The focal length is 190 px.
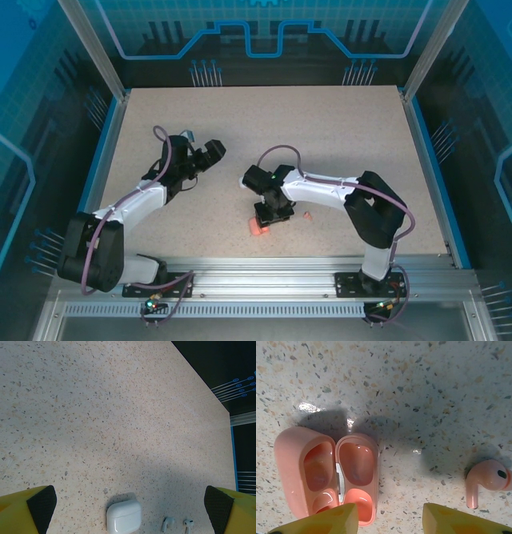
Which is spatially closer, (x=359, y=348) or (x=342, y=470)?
(x=359, y=348)

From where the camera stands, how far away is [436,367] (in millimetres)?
82

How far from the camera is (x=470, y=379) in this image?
82 mm

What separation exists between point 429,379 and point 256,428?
10.0 centimetres

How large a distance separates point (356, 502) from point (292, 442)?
0.169 feet

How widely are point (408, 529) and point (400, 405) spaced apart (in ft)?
0.29

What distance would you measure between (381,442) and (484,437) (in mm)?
53

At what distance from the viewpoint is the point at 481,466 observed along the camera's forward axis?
9.1 centimetres

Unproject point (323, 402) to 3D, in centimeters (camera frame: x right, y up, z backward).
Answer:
(-3.1, 1.8, -9.6)

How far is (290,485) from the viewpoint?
0.302 ft

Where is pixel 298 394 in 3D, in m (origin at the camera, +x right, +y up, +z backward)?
(-0.044, 0.022, -0.096)

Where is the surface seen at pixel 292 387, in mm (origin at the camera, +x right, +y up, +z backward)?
(-47, 25, -95)

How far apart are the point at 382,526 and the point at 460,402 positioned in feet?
0.32

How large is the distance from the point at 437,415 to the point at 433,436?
0.01 m

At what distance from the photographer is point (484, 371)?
3.15 inches

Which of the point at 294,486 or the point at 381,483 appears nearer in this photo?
the point at 294,486

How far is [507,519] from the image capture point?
0.367 ft

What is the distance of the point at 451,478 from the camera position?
0.10 m

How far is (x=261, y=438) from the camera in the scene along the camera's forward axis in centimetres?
11.1

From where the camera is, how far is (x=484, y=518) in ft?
0.37
